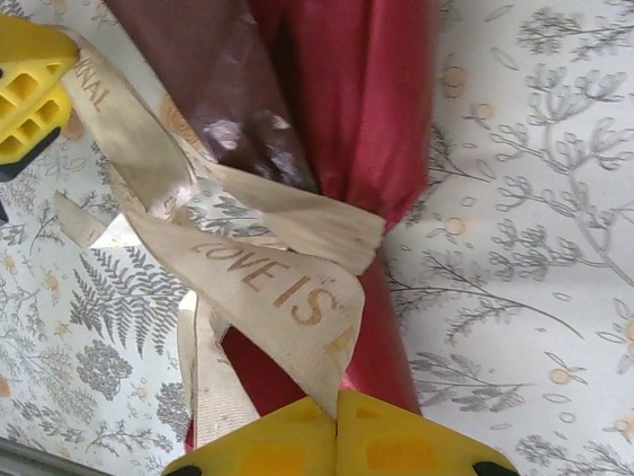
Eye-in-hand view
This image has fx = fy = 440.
please estimate depth for the spot at column 418, row 5
(Unit: m) Round it. Number only. 0.14
Seen from the camera, which is farther off, the spot at column 172, row 299 or the spot at column 294, row 219? spot at column 172, row 299
What's the range from the camera to the spot at column 168, row 155 in m? Round it. Number only. 0.24
What's the length of the vector from the spot at column 168, row 155 to the spot at column 294, row 219 in m? Round it. Number only. 0.11
